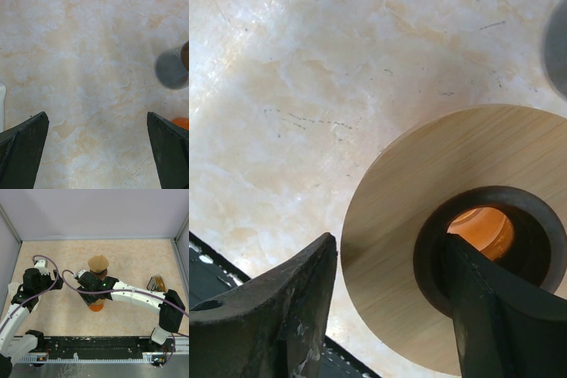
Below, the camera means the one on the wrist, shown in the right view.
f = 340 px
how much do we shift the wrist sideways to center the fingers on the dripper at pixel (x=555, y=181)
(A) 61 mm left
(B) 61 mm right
(B)
